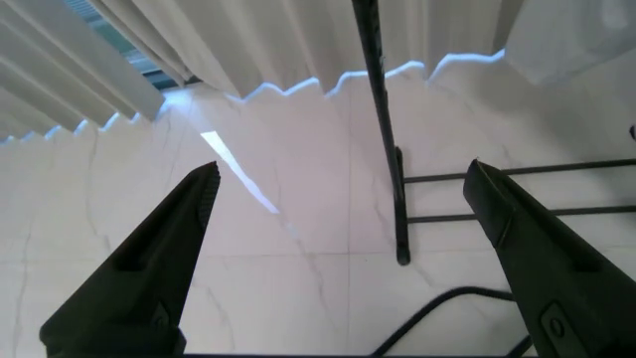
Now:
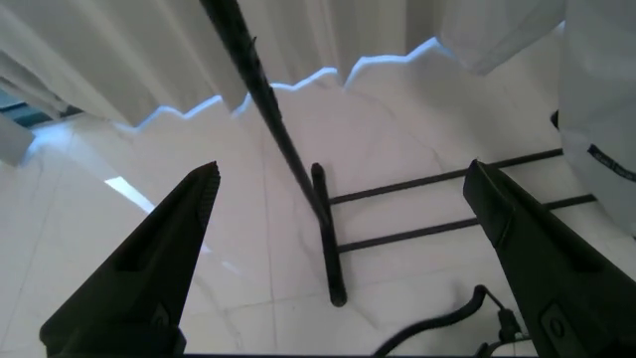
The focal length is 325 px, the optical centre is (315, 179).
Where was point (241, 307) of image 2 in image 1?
[323, 254]
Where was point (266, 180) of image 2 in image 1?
[351, 156]
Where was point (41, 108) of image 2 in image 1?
[172, 76]
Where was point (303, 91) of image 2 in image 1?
[390, 81]
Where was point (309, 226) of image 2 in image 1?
[385, 198]
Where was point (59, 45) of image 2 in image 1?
[201, 30]
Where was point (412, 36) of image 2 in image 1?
[499, 38]
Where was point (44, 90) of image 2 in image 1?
[177, 63]
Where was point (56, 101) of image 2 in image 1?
[184, 72]
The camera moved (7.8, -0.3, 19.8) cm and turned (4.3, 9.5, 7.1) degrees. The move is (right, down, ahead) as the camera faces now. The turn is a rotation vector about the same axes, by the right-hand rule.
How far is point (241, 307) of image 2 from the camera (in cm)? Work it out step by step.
In image 1: (323, 254)
Lens distortion: small
With the camera's turn undone = (323, 254) rotated by (-4.3, -9.5, -7.1) degrees = (280, 283)
Parallax in x = 280 - 241 = 39 px
Pixels from centre = 280 - 315 = -35 px
Depth = (focal length · move right - pixels from centre · move ahead) / parallax = (325 · 7.8 - (-35) · 19.8) / 39 = (2535 - (-693)) / 39 = 3228 / 39 = 82.8 cm
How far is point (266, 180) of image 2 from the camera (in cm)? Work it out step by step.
In image 1: (351, 156)
Lens distortion: small
With the camera's turn undone = (351, 156) rotated by (-4.3, -9.5, -7.1) degrees = (295, 180)
Parallax in x = 295 - 266 = 29 px
Pixels from centre = 295 - 315 = -20 px
Depth = (focal length · move right - pixels from centre · move ahead) / parallax = (325 · 7.8 - (-20) · 19.8) / 29 = (2535 - (-396)) / 29 = 2931 / 29 = 101.1 cm
